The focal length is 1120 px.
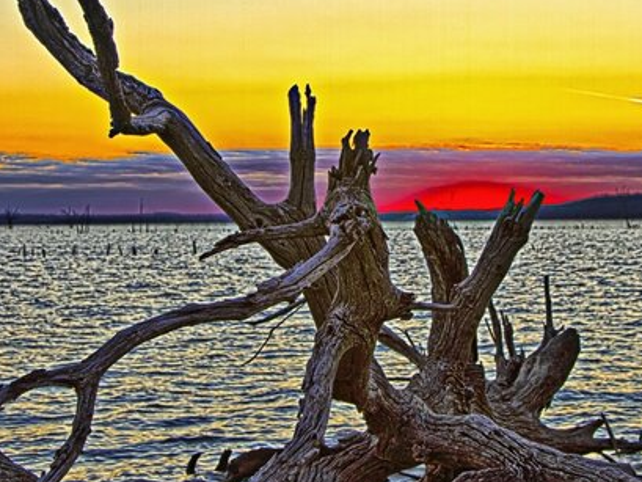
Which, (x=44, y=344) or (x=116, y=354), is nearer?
(x=116, y=354)

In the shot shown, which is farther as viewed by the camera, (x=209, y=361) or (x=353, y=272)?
(x=209, y=361)

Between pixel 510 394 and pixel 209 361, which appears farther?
pixel 209 361

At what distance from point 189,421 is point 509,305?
28286 mm

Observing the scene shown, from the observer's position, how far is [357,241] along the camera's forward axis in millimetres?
6887

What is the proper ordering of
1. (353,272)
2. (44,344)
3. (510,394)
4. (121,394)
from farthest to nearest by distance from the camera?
(44,344)
(121,394)
(510,394)
(353,272)

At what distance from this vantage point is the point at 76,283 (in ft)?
216

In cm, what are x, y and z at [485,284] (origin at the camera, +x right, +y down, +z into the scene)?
(149, 40, 1003)

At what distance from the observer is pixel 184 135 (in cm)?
772

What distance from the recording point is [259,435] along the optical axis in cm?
1802

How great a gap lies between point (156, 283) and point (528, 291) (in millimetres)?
23417

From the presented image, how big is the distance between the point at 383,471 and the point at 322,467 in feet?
1.76

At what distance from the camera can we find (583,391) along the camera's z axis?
21.8m

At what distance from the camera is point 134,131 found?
22.2 feet

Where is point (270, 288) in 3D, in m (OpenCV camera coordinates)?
(-0.27, 0.25, 6.02)

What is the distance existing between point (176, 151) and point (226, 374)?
17.7 metres

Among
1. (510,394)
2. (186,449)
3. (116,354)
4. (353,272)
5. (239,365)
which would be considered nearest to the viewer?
(116,354)

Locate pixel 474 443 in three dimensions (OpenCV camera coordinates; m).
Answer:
(1.09, 1.44, 7.91)

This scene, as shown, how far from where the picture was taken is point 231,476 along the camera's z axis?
13.3 metres

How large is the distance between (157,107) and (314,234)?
1.54 metres

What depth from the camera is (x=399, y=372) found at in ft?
80.6

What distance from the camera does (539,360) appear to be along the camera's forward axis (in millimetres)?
11706

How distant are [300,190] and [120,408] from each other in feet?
44.6
